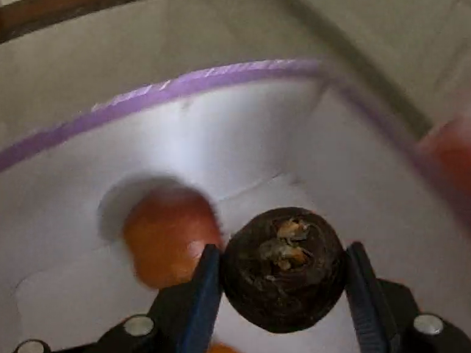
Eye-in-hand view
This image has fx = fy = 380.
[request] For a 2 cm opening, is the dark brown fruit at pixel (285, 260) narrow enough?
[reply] no
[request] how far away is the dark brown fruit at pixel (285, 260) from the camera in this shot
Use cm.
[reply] approximately 10.6 cm
